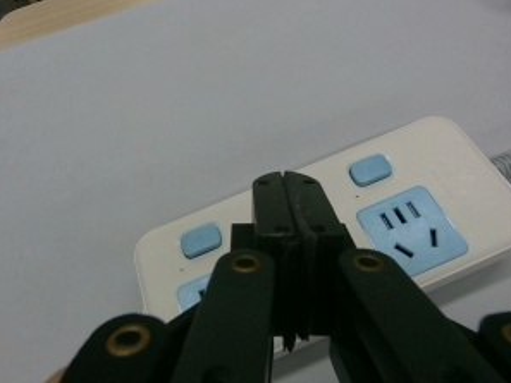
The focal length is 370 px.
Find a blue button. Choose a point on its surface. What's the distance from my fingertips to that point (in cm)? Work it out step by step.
Where the fingertips would meet: at (284, 201), depth ≈ 11.4 cm
Blue button: at (370, 169), depth ≈ 17.1 cm
Forward = object depth − fingertip depth = 17.1 − 11.4 = 5.7 cm
Right of the fingertips ≈ 4.4 cm
Down from the fingertips ≈ -1.1 cm
Straight-line distance = √(forward² + right² + down²) = √(5.7² + 4.4² + (-1.1)²) = 7.3 cm
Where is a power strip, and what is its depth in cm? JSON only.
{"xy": [425, 203], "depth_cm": 16.1}
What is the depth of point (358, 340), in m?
0.065
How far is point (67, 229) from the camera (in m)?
0.215
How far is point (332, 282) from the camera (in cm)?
7.7
